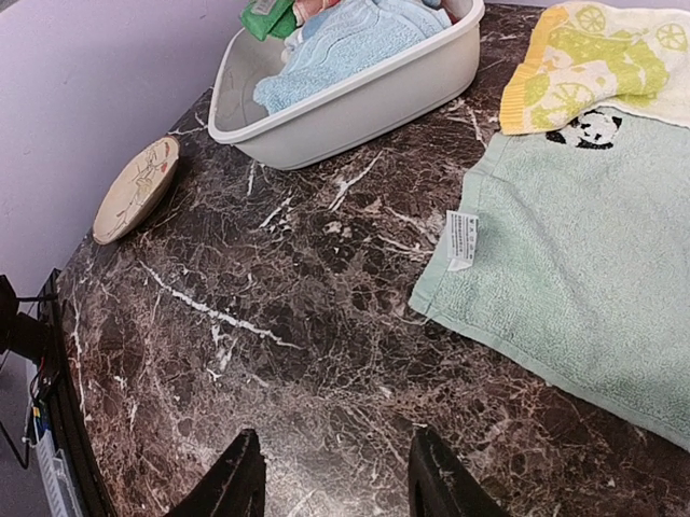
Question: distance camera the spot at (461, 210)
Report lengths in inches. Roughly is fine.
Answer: The spot at (461, 210) sits about 9 in away.

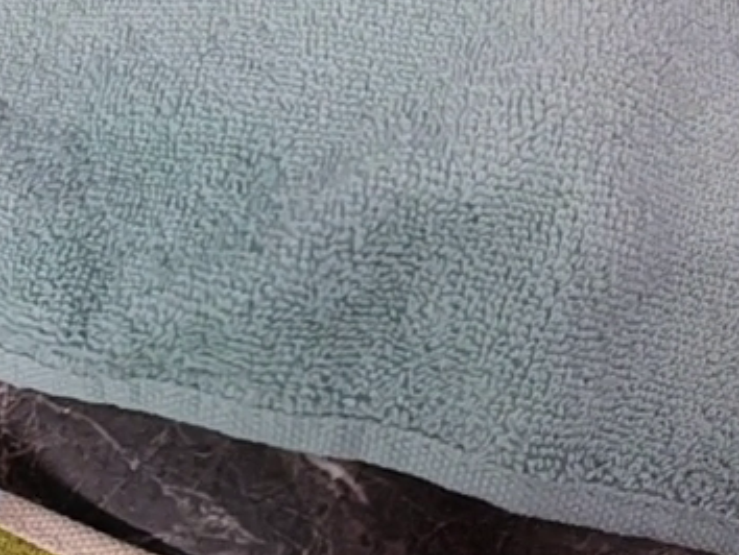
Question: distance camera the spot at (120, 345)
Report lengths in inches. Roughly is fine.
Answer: The spot at (120, 345) sits about 4 in away.

